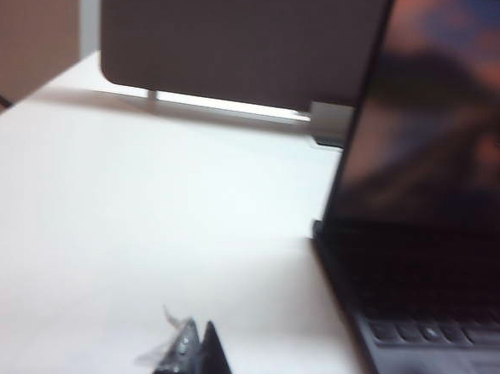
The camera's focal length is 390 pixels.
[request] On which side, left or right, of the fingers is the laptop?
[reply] Right
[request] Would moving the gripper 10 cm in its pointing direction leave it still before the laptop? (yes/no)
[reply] Yes
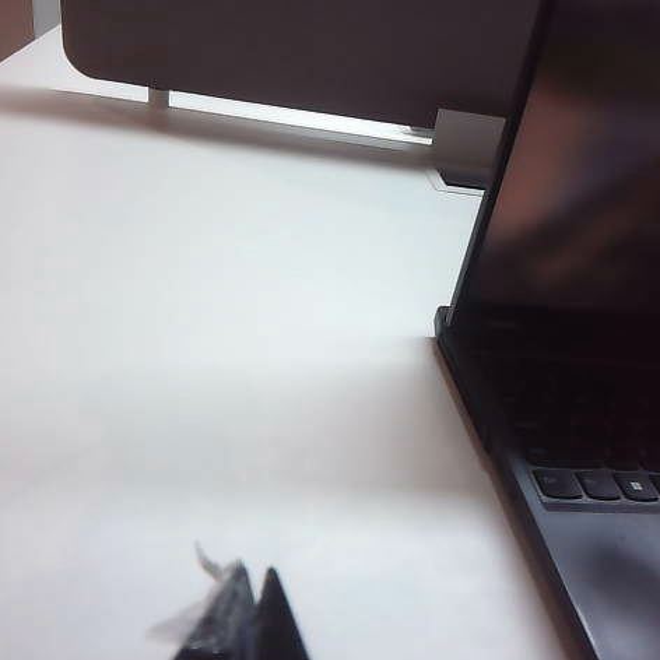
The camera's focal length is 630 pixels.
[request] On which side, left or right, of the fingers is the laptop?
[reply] Right
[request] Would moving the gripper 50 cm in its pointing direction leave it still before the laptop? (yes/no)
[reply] No
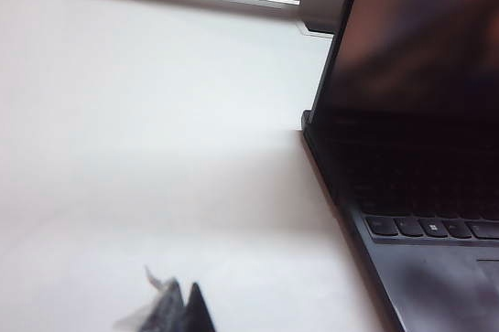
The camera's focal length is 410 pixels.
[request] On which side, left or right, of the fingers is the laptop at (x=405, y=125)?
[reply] Right
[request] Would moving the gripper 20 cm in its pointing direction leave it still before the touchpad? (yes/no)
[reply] No
